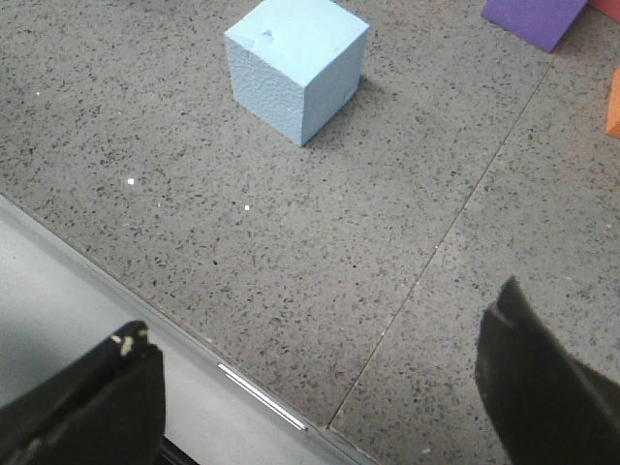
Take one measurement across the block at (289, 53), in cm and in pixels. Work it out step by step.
Physical size ≈ 8.7 cm
Edges: (241, 20), (351, 97)
Apparent size = sqrt((351 - 241)^2 + (97 - 20)^2) = 134 px
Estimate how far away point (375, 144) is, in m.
0.315
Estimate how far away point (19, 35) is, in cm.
33.7
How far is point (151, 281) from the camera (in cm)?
26.9
